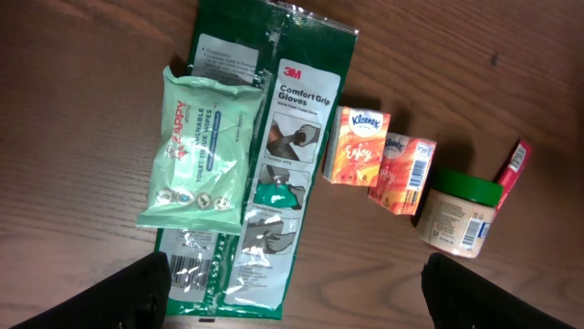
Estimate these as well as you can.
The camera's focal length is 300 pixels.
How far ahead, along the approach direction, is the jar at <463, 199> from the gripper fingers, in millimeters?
183 mm more.
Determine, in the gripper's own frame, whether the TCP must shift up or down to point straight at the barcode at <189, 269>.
The gripper should go down.
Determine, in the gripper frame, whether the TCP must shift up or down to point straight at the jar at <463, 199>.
It's down.
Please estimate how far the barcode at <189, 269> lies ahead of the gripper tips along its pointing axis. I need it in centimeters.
Around 13.3 cm to go.
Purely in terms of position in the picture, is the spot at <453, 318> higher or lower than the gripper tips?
In the picture, the spot at <453, 318> appears lower than the gripper tips.
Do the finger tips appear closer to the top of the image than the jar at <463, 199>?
No.
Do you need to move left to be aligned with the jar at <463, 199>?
no
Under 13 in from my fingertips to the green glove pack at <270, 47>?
yes
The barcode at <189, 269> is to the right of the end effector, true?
no
